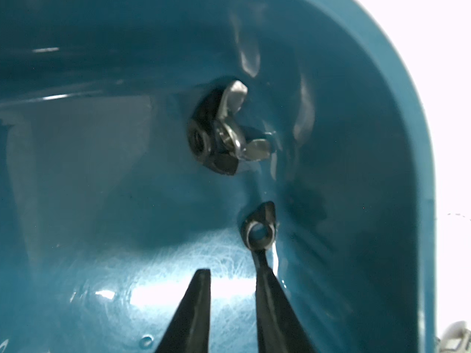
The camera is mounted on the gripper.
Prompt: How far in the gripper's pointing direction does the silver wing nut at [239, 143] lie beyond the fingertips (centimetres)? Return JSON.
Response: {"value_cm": 2.8}

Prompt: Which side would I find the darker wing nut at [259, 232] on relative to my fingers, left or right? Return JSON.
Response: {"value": "right"}

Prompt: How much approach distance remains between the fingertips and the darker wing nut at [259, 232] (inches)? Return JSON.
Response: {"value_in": 1.0}

